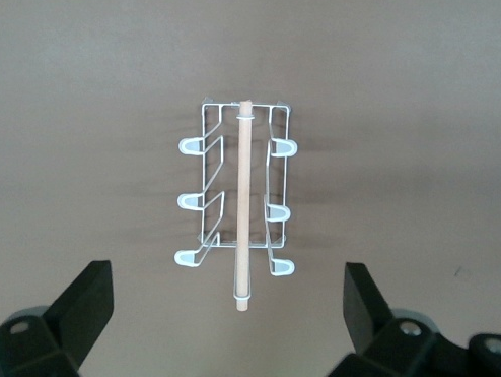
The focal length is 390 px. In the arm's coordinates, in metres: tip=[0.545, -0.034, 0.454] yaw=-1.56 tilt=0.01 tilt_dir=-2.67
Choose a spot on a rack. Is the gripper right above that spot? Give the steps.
Rack: pixel (277, 213)
Spot straight below the gripper: (242, 168)
Gap right in the picture ≈ 0.040 m
Gap up in the picture ≈ -0.059 m
Picture right, in the arm's axes = (cos(yaw), sin(yaw)) = (cos(-1.56), sin(-1.56)) = (0.011, -1.000)
Picture up, in the arm's axes = (-sin(yaw), cos(yaw)) = (1.000, 0.011)
Move = gap right × picture right + gap up × picture up = 0.040 × (0.011, -1.000) + (-0.059) × (1.000, 0.011) = (-0.059, -0.041) m
New position = tip + move = (0.545, -0.034) + (-0.059, -0.041) = (0.486, -0.075) m
Distance to move = √((-0.059)² + (-0.041)²) = 0.072 m
Lined up (within 0.02 m)? 0.072 ≥ 0.02, so no
